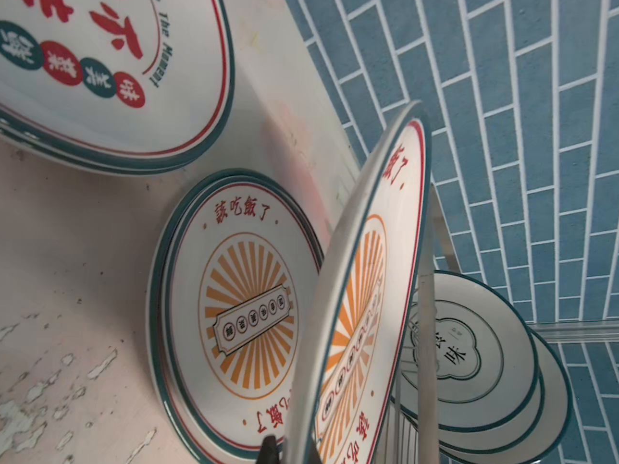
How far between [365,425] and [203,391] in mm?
91

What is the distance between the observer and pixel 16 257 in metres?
0.12

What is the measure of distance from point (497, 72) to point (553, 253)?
0.37 m

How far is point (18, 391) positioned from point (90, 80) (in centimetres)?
13.6

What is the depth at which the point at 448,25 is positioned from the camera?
422 mm

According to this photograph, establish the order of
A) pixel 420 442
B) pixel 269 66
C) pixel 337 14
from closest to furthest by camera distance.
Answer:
pixel 420 442 < pixel 269 66 < pixel 337 14

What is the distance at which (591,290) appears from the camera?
69.0 centimetres

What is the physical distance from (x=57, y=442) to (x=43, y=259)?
74 millimetres

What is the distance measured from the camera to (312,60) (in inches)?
17.43

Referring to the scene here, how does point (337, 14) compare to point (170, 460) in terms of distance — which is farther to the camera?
point (337, 14)

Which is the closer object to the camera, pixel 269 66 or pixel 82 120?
pixel 82 120

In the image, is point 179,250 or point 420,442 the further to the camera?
point 420,442

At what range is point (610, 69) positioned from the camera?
426mm

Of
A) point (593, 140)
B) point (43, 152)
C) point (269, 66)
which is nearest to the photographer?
point (43, 152)

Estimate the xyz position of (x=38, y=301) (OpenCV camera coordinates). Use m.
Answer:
(-0.117, 0.028, 0.129)

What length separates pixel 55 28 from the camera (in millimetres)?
150

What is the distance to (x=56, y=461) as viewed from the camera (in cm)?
12.1

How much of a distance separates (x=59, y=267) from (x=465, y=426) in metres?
0.36

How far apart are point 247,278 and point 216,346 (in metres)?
0.05

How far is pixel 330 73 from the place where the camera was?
1.585 feet

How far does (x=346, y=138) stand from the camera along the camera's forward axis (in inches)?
20.00

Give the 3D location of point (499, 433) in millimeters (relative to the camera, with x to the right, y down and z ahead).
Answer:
(218, 219, 372)

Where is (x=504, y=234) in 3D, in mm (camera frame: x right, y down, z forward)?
(357, 8, 628)
